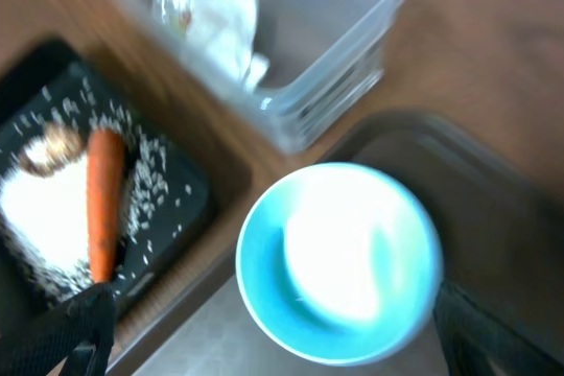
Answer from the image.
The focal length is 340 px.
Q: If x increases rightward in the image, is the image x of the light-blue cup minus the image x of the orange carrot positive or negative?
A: positive
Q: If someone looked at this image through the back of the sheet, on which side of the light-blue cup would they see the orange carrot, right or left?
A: right
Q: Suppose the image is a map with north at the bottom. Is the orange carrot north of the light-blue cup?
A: no
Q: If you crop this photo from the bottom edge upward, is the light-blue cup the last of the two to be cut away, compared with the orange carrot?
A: no
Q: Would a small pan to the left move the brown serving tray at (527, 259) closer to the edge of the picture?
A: yes
